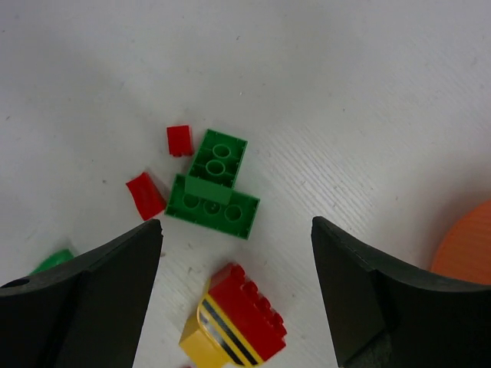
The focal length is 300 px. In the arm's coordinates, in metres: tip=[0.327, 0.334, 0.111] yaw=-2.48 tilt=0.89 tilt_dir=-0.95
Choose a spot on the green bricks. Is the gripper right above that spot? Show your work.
Green bricks: at (215, 190)
Spot straight below the gripper: (235, 213)
Offset right in the image ~ -0.013 m
Offset up in the image ~ 0.017 m
Image right, in the arm's axes = (cos(yaw), sin(yaw)) = (cos(-2.48), sin(-2.48)) = (-0.789, -0.614)
Image up, in the arm's axes = (-sin(yaw), cos(yaw)) = (0.614, -0.789)
Move = offset right * image right + offset up * image up = -0.013 * (-0.789, -0.614) + 0.017 * (0.614, -0.789) = (0.021, -0.005) m
New position = tip + move = (0.327, 0.334) + (0.021, -0.005) = (0.348, 0.329) m
Distance to move = sqrt(0.021**2 + (-0.005)**2) = 0.022 m
Lined up (within 0.02 m)? 0.022 >= 0.02, so no
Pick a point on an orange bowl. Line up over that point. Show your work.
Orange bowl: at (472, 245)
Spot straight below the gripper: (235, 213)
Offset right in the image ~ 0.153 m
Offset up in the image ~ -0.022 m
Image right, in the arm's axes = (cos(yaw), sin(yaw)) = (cos(-2.48), sin(-2.48)) = (-0.789, -0.614)
Image up, in the arm's axes = (-sin(yaw), cos(yaw)) = (0.614, -0.789)
Move = offset right * image right + offset up * image up = 0.153 * (-0.789, -0.614) + (-0.022) * (0.614, -0.789) = (-0.134, -0.077) m
New position = tip + move = (0.327, 0.334) + (-0.134, -0.077) = (0.193, 0.257) m
Distance to move = sqrt((-0.134)**2 + (-0.077)**2) = 0.155 m
Lined up to begin with (within 0.02 m)? 0.155 >= 0.02, so no
